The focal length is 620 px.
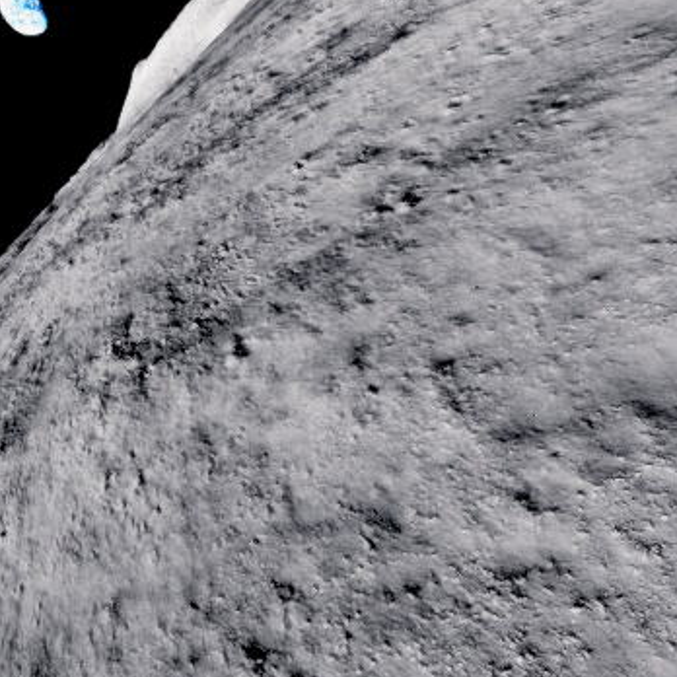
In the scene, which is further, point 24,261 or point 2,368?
point 24,261

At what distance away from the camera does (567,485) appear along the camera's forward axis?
8.86 m

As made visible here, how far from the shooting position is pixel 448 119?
17.7 m

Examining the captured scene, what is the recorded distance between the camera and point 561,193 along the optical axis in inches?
510

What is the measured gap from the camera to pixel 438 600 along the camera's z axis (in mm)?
8670

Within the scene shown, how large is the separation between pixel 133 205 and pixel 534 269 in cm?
3255

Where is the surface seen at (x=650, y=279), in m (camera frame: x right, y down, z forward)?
(4.56, -0.86, 10.43)

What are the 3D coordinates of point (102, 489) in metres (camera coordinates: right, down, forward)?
(-6.38, 4.06, 15.72)

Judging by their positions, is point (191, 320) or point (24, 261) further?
point (24, 261)

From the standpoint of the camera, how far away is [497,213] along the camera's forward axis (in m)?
13.7

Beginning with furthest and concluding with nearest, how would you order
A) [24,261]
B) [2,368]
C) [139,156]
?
[24,261] > [139,156] > [2,368]

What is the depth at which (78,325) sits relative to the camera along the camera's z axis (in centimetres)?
2779

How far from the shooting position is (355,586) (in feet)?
31.1

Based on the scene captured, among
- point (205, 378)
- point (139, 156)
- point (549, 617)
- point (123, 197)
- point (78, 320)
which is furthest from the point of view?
point (139, 156)

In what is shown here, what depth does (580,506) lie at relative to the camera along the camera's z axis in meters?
8.57

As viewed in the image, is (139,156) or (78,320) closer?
(78,320)

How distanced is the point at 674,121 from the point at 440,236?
4432 mm

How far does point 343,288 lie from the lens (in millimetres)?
15302

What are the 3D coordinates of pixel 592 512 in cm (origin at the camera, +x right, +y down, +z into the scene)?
(309, 221, 845)

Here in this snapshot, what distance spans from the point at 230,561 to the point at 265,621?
1.64 meters

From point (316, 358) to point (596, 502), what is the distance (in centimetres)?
688

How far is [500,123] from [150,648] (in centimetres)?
1392

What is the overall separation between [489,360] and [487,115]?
26.6 feet
